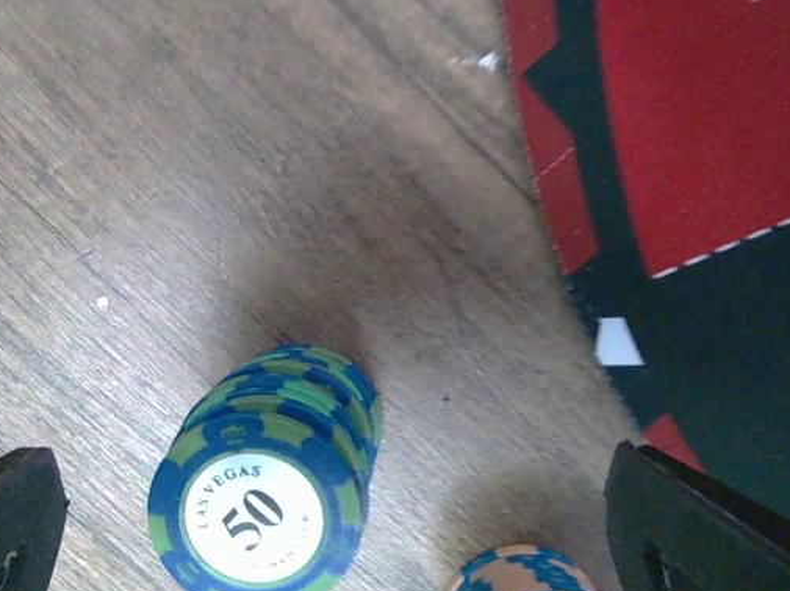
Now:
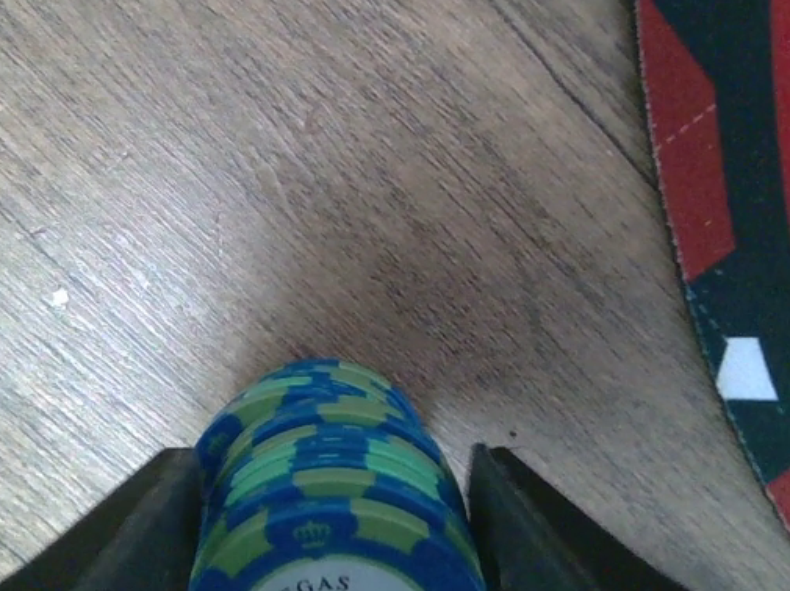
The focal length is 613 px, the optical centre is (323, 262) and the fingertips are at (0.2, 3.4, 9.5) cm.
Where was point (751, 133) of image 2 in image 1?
[601, 167]
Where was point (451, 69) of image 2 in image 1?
[385, 127]
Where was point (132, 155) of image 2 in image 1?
[156, 195]
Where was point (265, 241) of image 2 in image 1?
[253, 256]
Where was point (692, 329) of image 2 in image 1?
[575, 312]
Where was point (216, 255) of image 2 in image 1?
[218, 267]
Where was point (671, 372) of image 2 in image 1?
[564, 347]
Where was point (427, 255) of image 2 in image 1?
[374, 263]
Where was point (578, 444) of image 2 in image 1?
[497, 406]
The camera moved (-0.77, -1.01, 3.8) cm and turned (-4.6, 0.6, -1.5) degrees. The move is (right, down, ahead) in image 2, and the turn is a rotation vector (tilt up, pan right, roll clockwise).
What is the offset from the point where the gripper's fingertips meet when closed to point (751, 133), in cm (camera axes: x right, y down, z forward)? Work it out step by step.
Same point in image 1: (601, 167)
Lens distortion: small
Without the rotation = (601, 167) rotated by (4.6, -0.6, 1.5) degrees = (601, 124)
Shift in x = 601 − 751 = -150 px
Pixels from centre = 601 − 323 = 278 px
Depth = (focal length × move right − pixels from centre × move ahead) / shift = (613 × (-0.77) − 278 × 3.8) / (-150) = (-472.01 − 1056.4) / (-150) = -1528.41 / (-150) = 10.2 cm
Right of the camera = (x − centre x) × depth / focal length = (751 − 323) × 10.2 / 613 = 7.1 cm
Down from the camera = (y − centre y) × depth / focal length = (133 − 262) × 10.2 / 613 = -2.1 cm
Offset = (right, down, depth) − fingertips = (7.1, -2.1, 10.2) − (0.2, 3.4, 9.5) = (6.9, -5.5, 0.7) cm
Between the fingers? no
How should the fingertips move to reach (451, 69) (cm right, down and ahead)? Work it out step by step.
Same point in image 1: (385, 127)
Lens distortion: small
Without the rotation = (385, 127) rotated by (4.6, -0.6, 1.5) degrees = (384, 76)
Shift in x = 384 − 451 = -67 px
Pixels from centre = 384 − 323 = 61 px
Depth = (focal length × move right − pixels from centre × move ahead) / shift = (613 × (-0.77) − 61 × 3.8) / (-67) = (-472.01 − 231.8) / (-67) = -703.81 / (-67) = 10.5 cm
Right of the camera = (x − centre x) × depth / focal length = (451 − 323) × 10.5 / 613 = 2.2 cm
Down from the camera = (y − centre y) × depth / focal length = (69 − 262) × 10.5 / 613 = -3.3 cm
Offset = (right, down, depth) − fingertips = (2.2, -3.3, 10.5) − (0.2, 3.4, 9.5) = (2.0, -6.7, 1.0) cm
Between the fingers? no
